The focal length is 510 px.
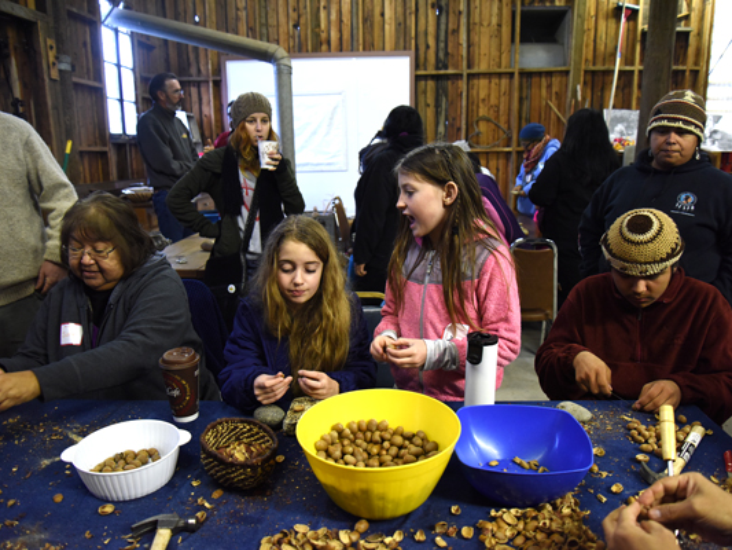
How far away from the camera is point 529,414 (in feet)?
3.96

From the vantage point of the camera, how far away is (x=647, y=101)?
3784mm

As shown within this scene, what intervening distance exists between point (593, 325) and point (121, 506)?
1.44 metres

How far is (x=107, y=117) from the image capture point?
24.5ft

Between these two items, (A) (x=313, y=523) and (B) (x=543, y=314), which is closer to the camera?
(A) (x=313, y=523)

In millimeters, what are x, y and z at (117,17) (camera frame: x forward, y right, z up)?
(3569, -1713, 1776)

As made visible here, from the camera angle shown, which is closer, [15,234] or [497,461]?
[497,461]

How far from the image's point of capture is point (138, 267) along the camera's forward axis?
1.82 metres

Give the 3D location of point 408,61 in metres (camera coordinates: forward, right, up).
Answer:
(8.02, 0.67, 3.35)

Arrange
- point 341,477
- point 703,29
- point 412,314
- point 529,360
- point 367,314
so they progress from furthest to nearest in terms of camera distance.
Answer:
point 703,29 > point 529,360 > point 367,314 > point 412,314 > point 341,477

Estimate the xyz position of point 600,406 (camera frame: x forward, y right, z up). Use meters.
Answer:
(1.44, 0.67, -0.37)

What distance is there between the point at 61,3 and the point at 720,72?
9157mm

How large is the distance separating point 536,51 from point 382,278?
6.77 m

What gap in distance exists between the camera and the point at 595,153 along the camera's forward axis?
11.2 feet

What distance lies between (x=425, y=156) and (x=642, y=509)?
3.79 feet

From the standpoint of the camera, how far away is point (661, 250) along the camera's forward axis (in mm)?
1443

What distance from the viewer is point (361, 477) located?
0.94 m

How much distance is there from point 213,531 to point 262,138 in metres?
2.26

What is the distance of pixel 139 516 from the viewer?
105cm

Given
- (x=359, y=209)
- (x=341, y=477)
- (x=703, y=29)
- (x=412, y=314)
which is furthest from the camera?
(x=703, y=29)

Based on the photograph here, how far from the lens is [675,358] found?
61.9 inches

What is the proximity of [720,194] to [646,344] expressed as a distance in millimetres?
987

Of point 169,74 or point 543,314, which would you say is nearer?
point 543,314
